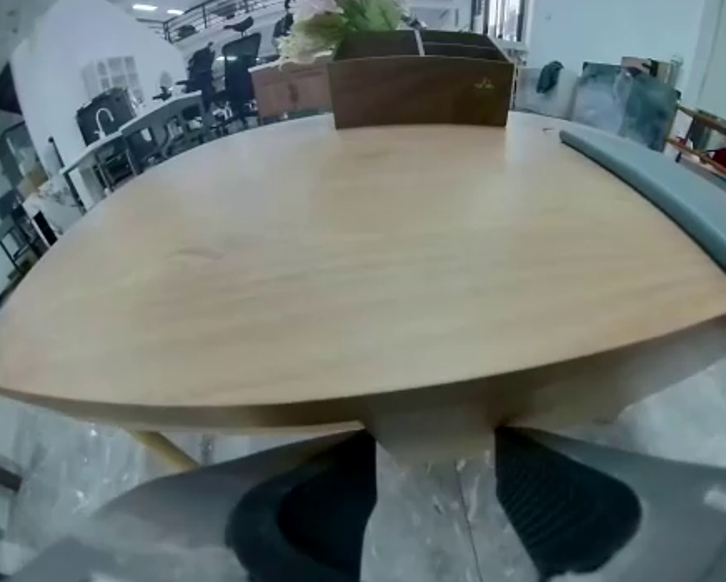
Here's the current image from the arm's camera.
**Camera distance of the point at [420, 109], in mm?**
230 millimeters

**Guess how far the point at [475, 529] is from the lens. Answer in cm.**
27.6 centimeters

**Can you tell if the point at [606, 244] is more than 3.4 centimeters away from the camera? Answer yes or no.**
Yes

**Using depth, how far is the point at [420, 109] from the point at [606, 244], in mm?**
244 millimeters

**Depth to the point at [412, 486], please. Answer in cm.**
35.5 centimeters

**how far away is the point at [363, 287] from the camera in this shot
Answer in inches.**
2.6 inches

